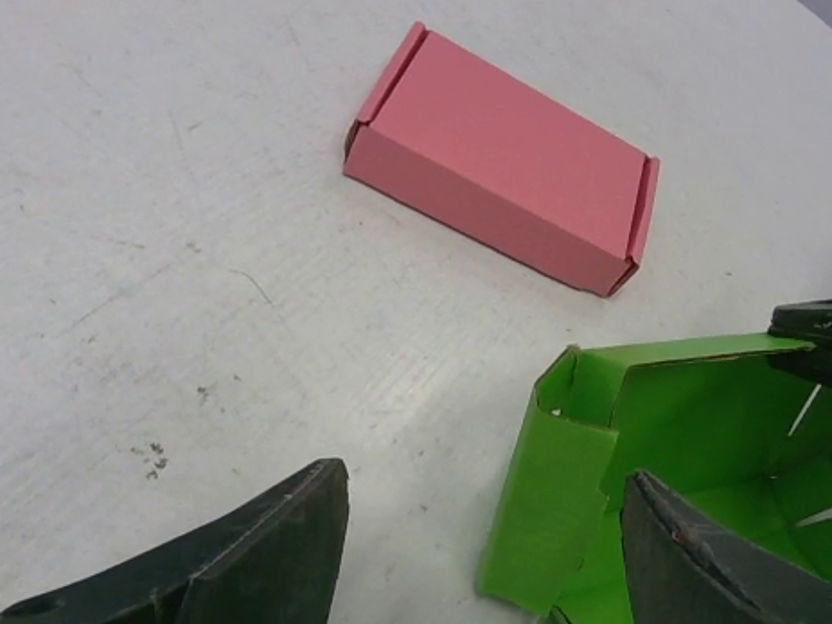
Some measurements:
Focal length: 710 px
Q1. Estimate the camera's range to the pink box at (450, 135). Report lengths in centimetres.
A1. 28.9

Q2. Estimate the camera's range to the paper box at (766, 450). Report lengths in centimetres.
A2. 27.8

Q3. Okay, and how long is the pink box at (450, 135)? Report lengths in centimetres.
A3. 12.8

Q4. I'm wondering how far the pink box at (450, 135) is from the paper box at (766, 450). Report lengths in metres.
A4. 0.180

